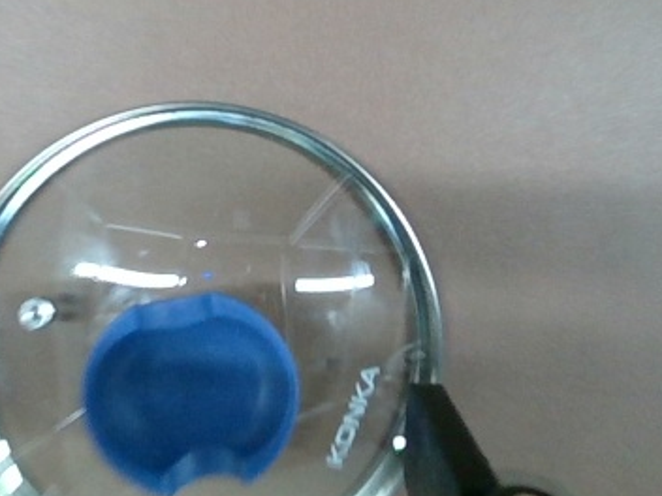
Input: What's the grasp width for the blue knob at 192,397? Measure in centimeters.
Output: 6.4 cm.
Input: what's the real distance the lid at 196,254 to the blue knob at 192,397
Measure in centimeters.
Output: 5.9 cm.
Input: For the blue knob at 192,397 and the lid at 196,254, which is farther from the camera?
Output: The lid.
